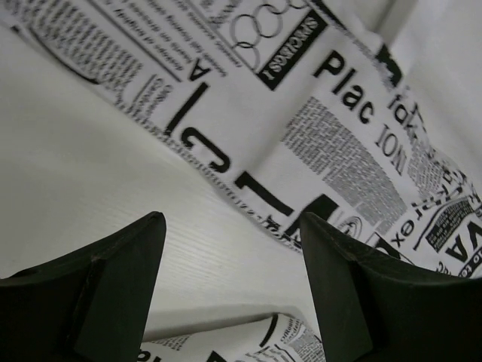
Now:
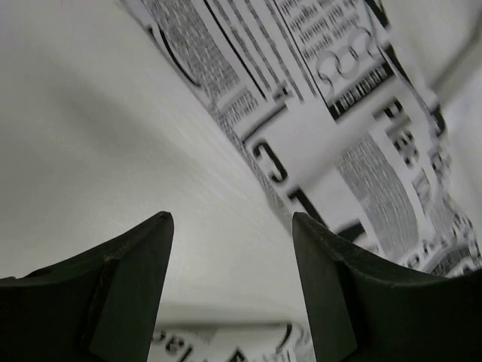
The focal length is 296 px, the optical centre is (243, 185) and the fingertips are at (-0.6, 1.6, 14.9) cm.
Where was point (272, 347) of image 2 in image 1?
[255, 343]
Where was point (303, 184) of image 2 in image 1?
[250, 167]
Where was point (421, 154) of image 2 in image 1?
[378, 109]
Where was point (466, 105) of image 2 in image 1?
[417, 40]
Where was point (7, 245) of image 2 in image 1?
out of view
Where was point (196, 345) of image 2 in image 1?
[166, 354]
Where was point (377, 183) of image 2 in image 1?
[334, 150]
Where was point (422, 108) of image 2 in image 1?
[366, 55]
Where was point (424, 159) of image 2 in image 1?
[384, 113]
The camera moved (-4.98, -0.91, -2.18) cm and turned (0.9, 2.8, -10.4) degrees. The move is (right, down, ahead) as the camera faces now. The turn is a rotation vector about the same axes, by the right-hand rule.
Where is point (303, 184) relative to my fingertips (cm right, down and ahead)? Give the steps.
Match in image 1: (250, 167)
Lens distortion: small
Without the rotation = (250, 167) rotated by (-0.9, -2.8, 10.4) degrees = (238, 172)
Shift in x = 238 - 303 = -65 px
Pixels from centre = 238 - 243 = -5 px
Depth = (focal length * move right - pixels from centre * move ahead) / shift = (296 * (-4.98) - (-5) * (-2.18)) / (-65) = (-1474.08 - 10.9) / (-65) = -1484.98 / (-65) = 22.8 cm
Right of the camera = (x - centre x) * depth / focal length = (303 - 243) * 22.8 / 296 = 4.6 cm
Down from the camera = (y - centre y) * depth / focal length = (184 - 185) * 22.8 / 296 = -0.1 cm
Offset = (right, down, depth) - fingertips = (4.6, -0.1, 22.8) - (-0.6, 1.6, 14.9) = (5.2, -1.7, 7.9) cm
Between the fingers? no
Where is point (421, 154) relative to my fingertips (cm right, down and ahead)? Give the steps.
Match in image 1: (378, 109)
Lens distortion: small
Without the rotation = (378, 109) rotated by (-0.9, -2.8, 10.4) degrees = (371, 139)
Shift in x = 371 - 421 = -50 px
Pixels from centre = 371 - 243 = 128 px
Depth = (focal length * move right - pixels from centre * move ahead) / shift = (296 * (-4.98) - 128 * (-2.18)) / (-50) = (-1474.08 - (-279.04)) / (-50) = -1195.04 / (-50) = 23.9 cm
Right of the camera ≈ 14.6 cm
Down from the camera ≈ -2.5 cm
Offset = (right, down, depth) - fingertips = (14.6, -2.5, 23.9) - (-0.6, 1.6, 14.9) = (15.2, -4.1, 9.0) cm
Between the fingers? no
